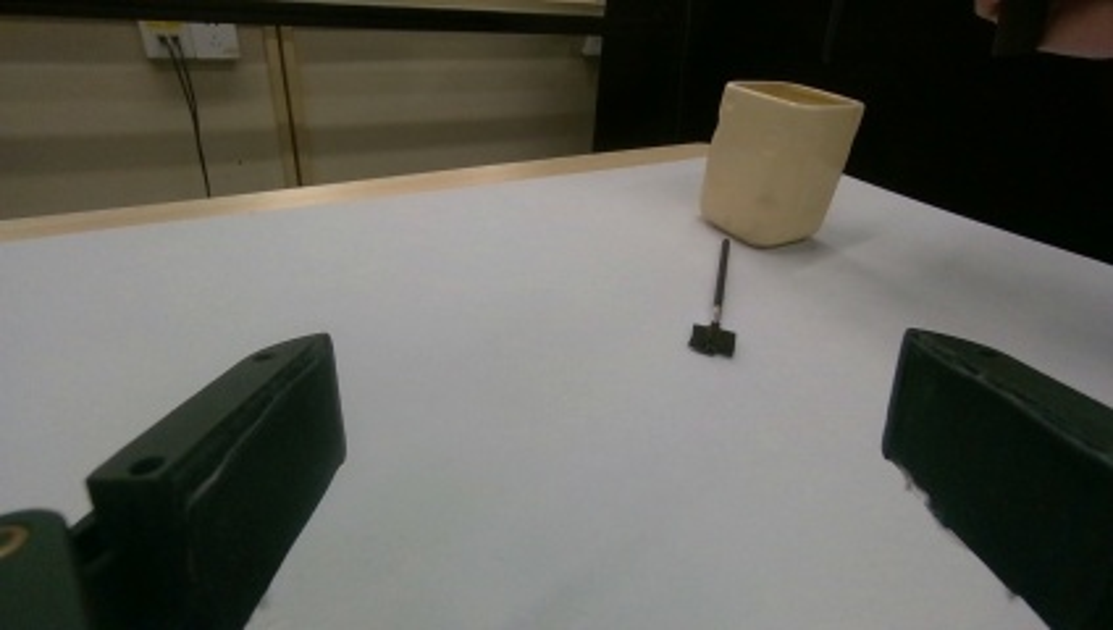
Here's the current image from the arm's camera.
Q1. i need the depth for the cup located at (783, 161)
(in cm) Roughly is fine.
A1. Approx. 40 centimetres

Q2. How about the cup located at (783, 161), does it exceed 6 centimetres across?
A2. Yes

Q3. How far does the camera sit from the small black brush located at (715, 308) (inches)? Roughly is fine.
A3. Approx. 14 inches

